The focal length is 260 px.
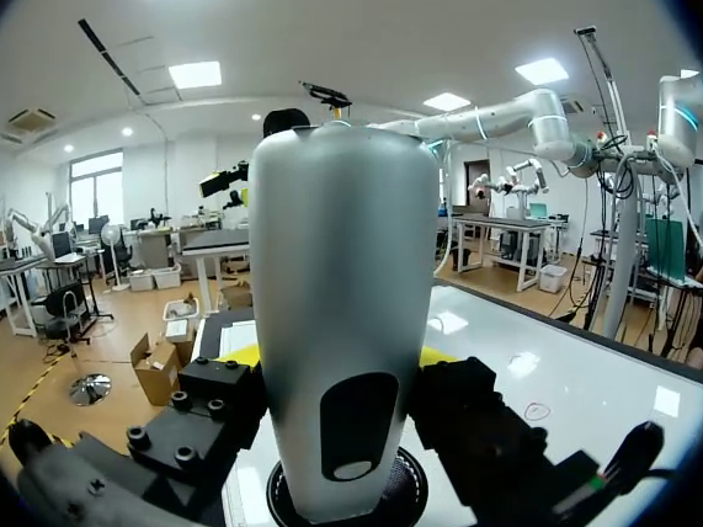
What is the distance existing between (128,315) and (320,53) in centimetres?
349.9

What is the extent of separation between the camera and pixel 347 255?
6.2 centimetres

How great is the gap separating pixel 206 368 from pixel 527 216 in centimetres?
490.5

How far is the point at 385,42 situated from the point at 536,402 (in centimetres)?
291.9

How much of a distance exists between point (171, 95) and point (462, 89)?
4.081 metres

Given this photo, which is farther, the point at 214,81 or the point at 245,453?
the point at 214,81

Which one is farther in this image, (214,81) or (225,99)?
(225,99)

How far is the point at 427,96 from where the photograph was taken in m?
3.344

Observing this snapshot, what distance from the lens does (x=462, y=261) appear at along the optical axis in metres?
3.398

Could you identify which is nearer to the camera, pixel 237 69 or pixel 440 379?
pixel 440 379

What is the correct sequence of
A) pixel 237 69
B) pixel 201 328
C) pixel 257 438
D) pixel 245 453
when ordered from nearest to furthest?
pixel 245 453 → pixel 257 438 → pixel 201 328 → pixel 237 69

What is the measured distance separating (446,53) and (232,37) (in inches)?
87.48

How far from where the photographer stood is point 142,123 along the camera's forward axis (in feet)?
8.638

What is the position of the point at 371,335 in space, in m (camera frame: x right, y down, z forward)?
(0.005, 0.020, 0.069)

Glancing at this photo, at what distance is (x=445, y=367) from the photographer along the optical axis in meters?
0.087

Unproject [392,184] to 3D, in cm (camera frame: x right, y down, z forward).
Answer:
(1.0, -1.9, 6.0)

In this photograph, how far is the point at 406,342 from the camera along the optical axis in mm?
75

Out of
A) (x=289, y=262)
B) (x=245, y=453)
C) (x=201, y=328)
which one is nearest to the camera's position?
(x=289, y=262)

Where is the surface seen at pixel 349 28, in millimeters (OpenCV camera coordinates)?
(6, -2143, 1663)

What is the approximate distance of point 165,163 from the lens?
3836mm

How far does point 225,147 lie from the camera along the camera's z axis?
421.7 centimetres

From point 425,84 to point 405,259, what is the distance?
3.903 metres

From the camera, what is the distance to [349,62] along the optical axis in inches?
91.88
